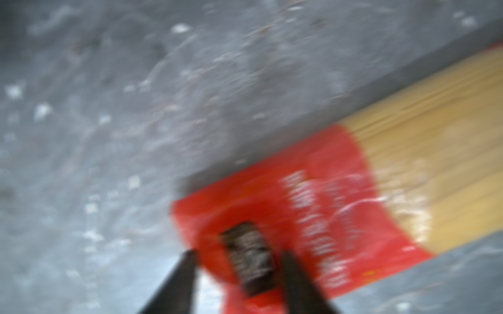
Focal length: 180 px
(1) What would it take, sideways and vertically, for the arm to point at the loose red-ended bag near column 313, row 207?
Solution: right: 0.037 m, up: 0.027 m
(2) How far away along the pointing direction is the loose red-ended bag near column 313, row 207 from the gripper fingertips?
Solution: roughly 0.005 m
